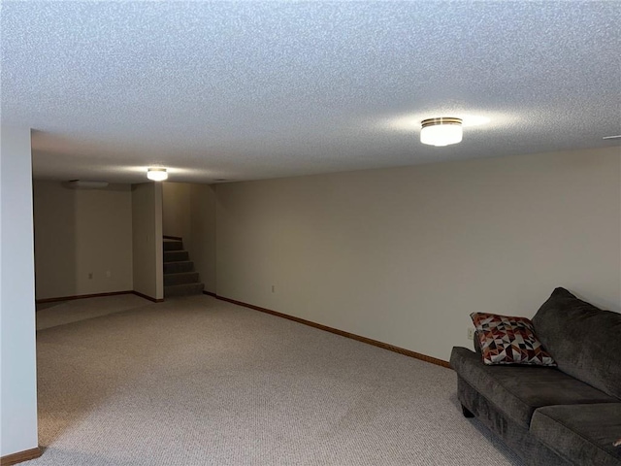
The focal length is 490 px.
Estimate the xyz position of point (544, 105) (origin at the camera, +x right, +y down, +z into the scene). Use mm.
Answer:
(1159, -631, 2408)

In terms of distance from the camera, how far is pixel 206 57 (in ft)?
5.53

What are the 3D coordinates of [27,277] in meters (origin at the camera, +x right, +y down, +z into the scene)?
(-1.79, 0.28, 3.09)

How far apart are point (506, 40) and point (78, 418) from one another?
3.80 metres

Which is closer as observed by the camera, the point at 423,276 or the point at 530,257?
the point at 530,257

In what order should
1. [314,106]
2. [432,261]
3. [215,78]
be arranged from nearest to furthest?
[215,78] < [314,106] < [432,261]

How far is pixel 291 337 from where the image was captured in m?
6.16

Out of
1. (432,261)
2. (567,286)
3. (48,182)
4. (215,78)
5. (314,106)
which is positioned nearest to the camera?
(215,78)

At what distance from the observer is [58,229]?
338 inches

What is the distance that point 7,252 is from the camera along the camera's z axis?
3014 millimetres

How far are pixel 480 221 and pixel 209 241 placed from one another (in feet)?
18.5

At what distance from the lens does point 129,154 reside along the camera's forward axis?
4.45 metres

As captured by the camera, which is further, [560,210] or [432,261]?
[432,261]

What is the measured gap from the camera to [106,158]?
4754mm

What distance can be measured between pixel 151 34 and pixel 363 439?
2924 mm

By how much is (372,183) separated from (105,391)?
356 centimetres

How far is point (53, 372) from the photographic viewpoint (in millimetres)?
4738

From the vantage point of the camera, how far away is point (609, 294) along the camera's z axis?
377cm

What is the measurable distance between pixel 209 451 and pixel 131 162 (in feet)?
10.4

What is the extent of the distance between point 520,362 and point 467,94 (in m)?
2.20

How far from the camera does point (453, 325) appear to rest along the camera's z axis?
4.93 m

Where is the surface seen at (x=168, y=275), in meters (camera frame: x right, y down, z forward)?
(-2.64, 0.79, 9.06)

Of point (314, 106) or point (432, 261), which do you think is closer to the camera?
point (314, 106)
